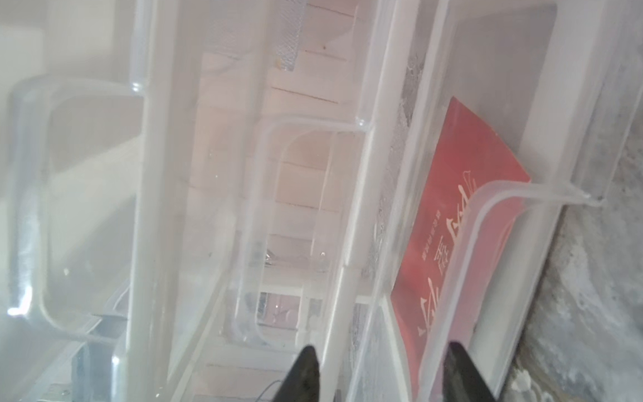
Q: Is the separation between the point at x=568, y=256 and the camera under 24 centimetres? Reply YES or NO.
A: YES
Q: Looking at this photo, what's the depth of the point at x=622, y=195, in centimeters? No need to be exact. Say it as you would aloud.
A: ten centimetres
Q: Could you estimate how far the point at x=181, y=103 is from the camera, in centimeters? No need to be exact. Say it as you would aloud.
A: eleven centimetres
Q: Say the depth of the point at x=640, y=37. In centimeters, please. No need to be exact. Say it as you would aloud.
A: nine centimetres
